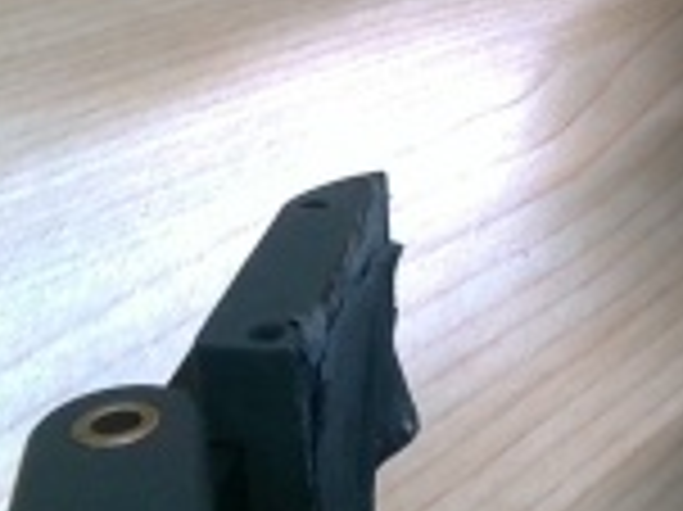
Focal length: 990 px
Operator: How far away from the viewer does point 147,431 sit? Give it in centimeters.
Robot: 7.4
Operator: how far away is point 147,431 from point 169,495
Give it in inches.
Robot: 0.3
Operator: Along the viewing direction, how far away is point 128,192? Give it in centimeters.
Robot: 16.4
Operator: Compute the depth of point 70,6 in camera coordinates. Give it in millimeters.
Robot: 172
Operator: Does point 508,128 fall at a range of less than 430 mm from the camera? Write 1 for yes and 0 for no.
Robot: 1
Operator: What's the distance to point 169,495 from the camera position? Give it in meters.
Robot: 0.067
